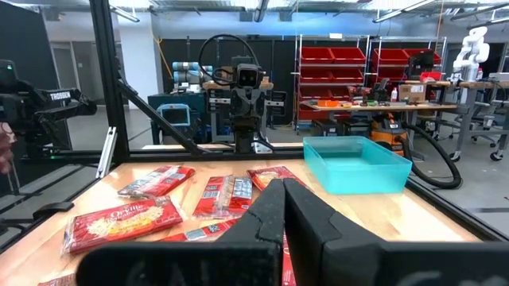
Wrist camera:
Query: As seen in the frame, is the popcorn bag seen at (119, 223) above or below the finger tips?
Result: below
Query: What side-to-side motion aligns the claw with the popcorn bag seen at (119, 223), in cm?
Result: 23.3 centimeters left
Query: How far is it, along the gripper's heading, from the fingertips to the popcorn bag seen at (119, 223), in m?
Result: 0.250 meters
